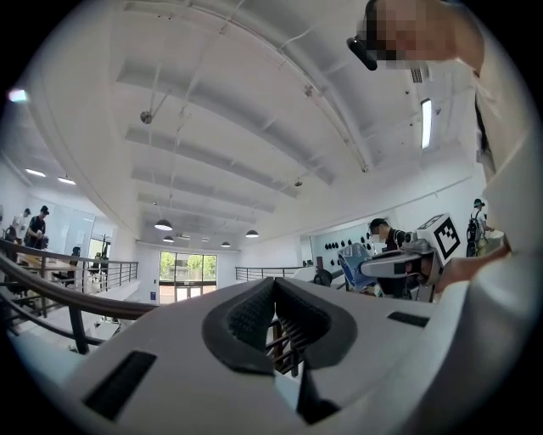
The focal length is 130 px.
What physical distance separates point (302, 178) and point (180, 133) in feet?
12.050

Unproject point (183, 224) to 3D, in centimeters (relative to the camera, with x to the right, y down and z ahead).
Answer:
(-446.4, 41.9, 570.1)

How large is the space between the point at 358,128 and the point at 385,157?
157.1cm

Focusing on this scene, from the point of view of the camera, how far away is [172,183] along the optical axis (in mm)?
3529

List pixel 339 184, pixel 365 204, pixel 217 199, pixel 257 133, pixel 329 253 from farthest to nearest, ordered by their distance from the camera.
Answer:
pixel 329 253 > pixel 217 199 > pixel 339 184 > pixel 365 204 > pixel 257 133

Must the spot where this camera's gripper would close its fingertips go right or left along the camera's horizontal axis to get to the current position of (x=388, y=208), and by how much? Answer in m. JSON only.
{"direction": "right", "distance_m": 3.172}

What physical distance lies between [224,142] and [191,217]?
4393 mm

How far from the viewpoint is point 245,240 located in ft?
23.459

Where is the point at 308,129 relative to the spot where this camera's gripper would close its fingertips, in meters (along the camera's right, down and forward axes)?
(0.753, -1.894, 2.252)

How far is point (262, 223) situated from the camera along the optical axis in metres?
6.391

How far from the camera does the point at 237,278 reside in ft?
20.814

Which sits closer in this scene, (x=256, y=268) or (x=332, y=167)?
(x=332, y=167)

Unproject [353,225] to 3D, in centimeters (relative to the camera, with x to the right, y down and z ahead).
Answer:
(346.5, 39.3, 495.7)

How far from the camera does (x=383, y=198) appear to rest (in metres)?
2.943

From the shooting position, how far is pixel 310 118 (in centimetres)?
210.5

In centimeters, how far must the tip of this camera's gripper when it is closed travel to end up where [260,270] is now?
613.4

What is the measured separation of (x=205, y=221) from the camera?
5986 mm

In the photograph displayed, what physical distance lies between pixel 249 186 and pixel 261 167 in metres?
1.000

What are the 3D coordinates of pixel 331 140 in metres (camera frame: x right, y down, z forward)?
(1.378, -1.777, 2.595)

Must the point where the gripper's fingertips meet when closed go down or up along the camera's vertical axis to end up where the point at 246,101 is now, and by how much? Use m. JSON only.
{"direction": "up", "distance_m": 2.068}

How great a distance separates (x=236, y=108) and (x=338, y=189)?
3.741m

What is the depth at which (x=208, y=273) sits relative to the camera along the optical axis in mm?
6428

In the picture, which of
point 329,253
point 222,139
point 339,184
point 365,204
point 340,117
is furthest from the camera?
point 329,253

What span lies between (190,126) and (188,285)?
24.355ft

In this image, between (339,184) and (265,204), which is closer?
(339,184)

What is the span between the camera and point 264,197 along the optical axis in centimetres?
516.8

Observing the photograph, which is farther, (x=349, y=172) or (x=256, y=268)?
(x=256, y=268)
